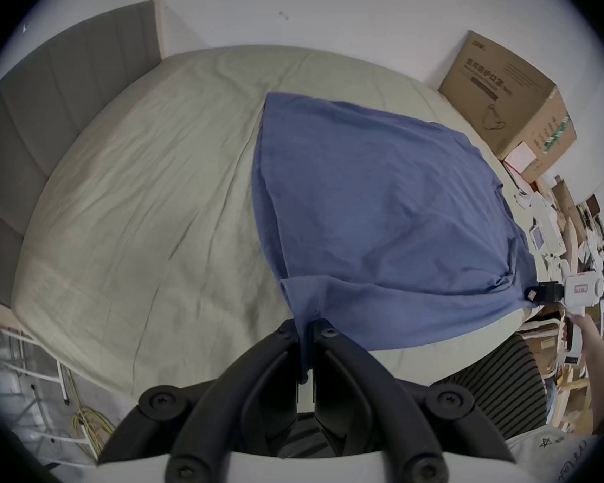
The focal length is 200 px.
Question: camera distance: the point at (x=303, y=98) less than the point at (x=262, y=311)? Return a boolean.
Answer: False

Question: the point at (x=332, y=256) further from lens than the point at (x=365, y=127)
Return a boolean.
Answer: False

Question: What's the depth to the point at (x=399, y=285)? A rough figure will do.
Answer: 21 centimetres

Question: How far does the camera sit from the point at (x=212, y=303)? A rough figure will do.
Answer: 17 centimetres

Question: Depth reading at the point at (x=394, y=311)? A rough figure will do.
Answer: 19 centimetres

